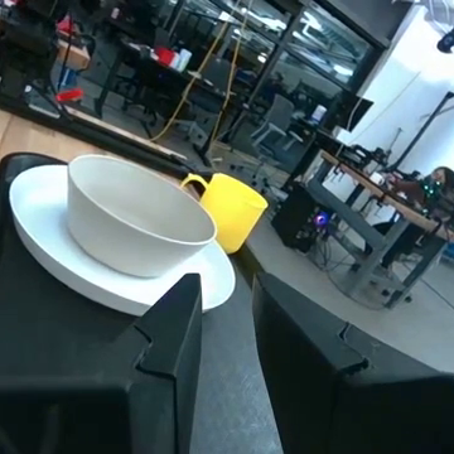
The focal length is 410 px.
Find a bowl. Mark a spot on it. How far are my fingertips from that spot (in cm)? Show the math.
Where the fingertips would meet: pixel (235, 295), depth ≈ 10.9 cm
Bowl: pixel (153, 220), depth ≈ 50.5 cm
Ahead = object depth - fingertip depth = 50.5 - 10.9 = 39.6 cm
Right of the fingertips ≈ -6.3 cm
Down from the fingertips ≈ -2.4 cm
Distance = sqrt(ahead^2 + right^2 + down^2) = sqrt(39.6^2 + (-6.3)^2 + (-2.4)^2) = 40.2 cm
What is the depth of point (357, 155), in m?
3.561
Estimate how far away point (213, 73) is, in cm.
394.4
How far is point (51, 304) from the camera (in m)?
0.331
